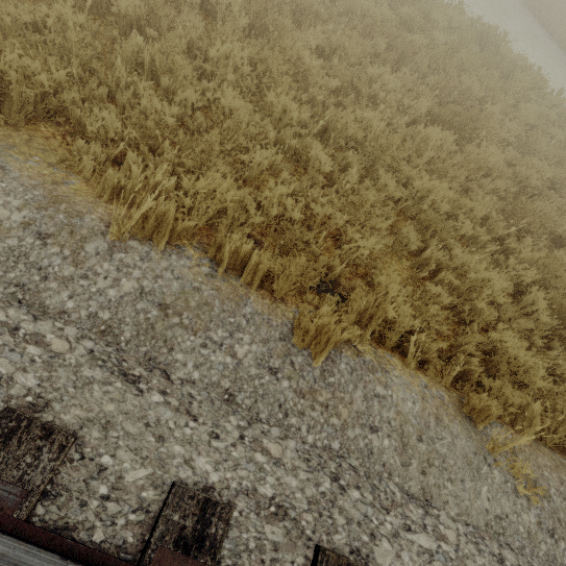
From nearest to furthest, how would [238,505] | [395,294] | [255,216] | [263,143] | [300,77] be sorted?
[238,505] < [395,294] < [255,216] < [263,143] < [300,77]

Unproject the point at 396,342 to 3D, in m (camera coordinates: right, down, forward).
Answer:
(1.38, 0.72, 4.19)

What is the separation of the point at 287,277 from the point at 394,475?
1.85 m

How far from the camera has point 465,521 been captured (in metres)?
2.88

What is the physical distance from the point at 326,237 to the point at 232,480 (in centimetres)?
313

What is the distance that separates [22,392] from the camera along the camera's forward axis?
1.78m

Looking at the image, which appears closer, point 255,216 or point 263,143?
point 255,216

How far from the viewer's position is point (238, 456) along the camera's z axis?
2178mm

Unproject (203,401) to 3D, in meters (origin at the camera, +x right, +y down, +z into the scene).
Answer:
(-0.56, 0.82, 2.30)

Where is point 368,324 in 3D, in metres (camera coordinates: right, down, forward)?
(0.90, 0.44, 3.60)

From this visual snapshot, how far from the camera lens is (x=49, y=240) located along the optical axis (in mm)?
2326

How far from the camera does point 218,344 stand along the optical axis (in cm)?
257

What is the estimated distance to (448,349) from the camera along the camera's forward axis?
14.9 ft

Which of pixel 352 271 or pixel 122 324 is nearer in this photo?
pixel 122 324

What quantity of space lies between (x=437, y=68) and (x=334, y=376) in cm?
876

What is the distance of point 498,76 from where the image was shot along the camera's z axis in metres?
11.0

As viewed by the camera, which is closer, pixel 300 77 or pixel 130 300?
pixel 130 300

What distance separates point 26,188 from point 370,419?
3332 mm

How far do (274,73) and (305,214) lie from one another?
6.95ft

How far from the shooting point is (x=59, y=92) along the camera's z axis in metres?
3.15

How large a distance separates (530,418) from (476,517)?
1544mm

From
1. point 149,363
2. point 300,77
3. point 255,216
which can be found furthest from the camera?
point 300,77

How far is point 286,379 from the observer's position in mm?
2692
